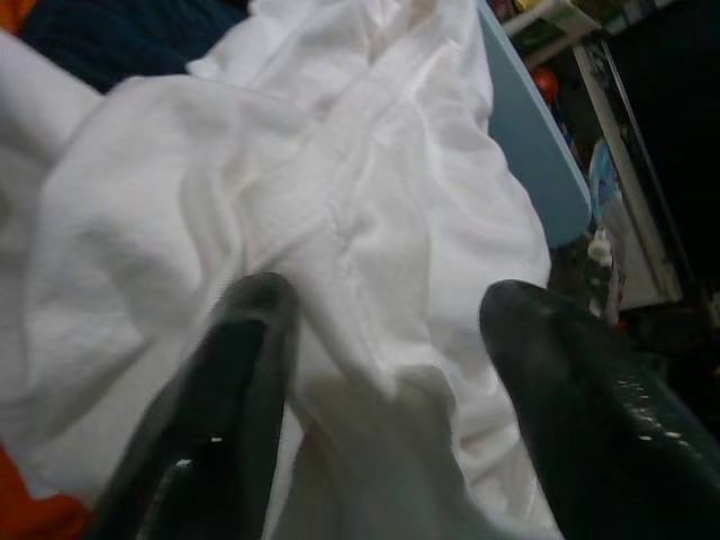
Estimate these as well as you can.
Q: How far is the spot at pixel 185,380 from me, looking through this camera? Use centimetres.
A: Its depth is about 6.6 centimetres.
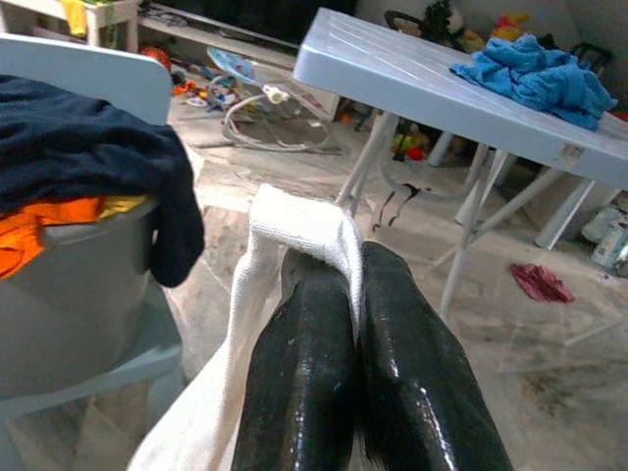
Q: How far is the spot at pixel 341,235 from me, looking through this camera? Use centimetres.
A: Its depth is about 7.8 centimetres.
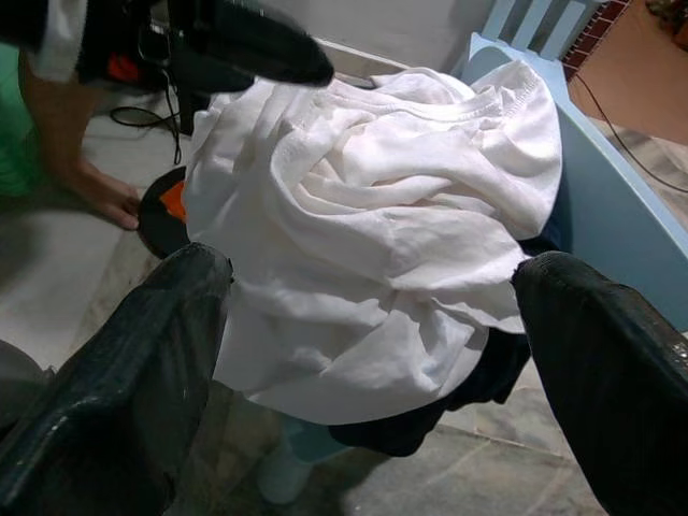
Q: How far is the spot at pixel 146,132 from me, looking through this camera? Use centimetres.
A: Its depth is about 116.8 centimetres.
